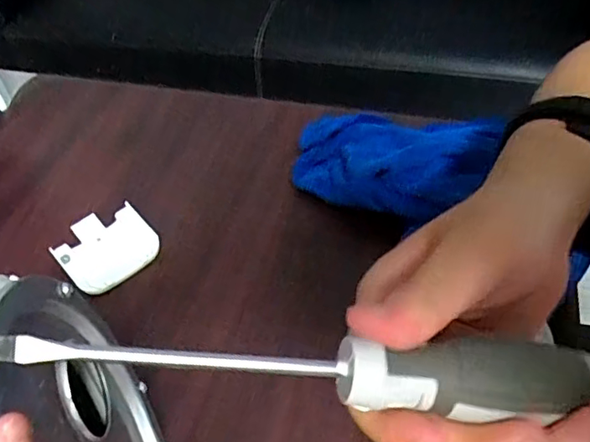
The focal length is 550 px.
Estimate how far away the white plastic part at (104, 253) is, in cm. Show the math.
Endpoints: (67, 276), (143, 219)
Real size ≈ 7.8 cm
Size in the image = √((143 - 67)² + (276 - 219)²) = 95 px
Distance = focal length × real size / size in the image = 550 × 7.8 / 95 = 45.2 cm
